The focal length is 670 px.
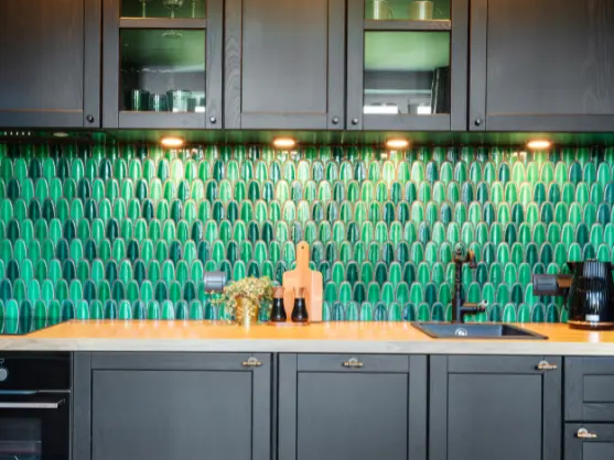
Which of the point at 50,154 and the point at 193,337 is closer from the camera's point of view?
the point at 193,337

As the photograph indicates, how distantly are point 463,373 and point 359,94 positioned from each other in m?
1.06

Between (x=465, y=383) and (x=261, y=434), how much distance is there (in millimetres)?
716

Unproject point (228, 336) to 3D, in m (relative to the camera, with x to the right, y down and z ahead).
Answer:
(-0.28, 0.37, 2.36)

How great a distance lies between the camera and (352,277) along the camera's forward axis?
2.88 m

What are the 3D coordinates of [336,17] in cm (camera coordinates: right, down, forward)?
(11, -79, 252)

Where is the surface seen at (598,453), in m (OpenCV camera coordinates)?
(0.98, 0.75, 2.30)

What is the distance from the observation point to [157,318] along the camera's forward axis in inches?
112

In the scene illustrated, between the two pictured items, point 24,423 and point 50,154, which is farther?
point 50,154

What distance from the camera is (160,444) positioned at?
2.29m

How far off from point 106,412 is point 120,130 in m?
1.03

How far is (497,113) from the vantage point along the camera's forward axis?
2.53m

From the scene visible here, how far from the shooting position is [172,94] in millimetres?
2541

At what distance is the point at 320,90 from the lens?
2511 mm

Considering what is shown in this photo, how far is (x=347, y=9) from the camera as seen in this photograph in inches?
99.0

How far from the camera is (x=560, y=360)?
2318 mm

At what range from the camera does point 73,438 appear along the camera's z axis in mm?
2273

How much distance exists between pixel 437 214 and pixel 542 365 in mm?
832

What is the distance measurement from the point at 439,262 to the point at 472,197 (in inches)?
12.3

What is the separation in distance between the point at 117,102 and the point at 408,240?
131cm
